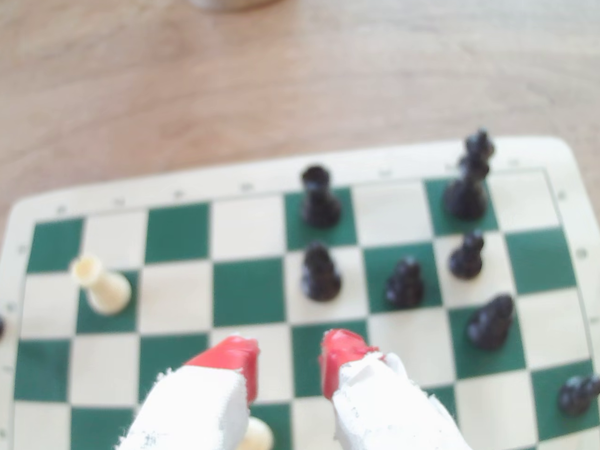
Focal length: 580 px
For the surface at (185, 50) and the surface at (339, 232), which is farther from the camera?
The surface at (185, 50).

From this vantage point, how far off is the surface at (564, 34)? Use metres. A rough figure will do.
0.36 m.

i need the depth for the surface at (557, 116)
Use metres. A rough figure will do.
0.32 m.

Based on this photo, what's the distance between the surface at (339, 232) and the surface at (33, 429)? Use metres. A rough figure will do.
0.19 m.

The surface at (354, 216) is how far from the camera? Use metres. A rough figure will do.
0.29 m.

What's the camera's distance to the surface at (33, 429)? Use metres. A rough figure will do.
0.25 m.

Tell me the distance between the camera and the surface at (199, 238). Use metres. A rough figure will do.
0.30 m.

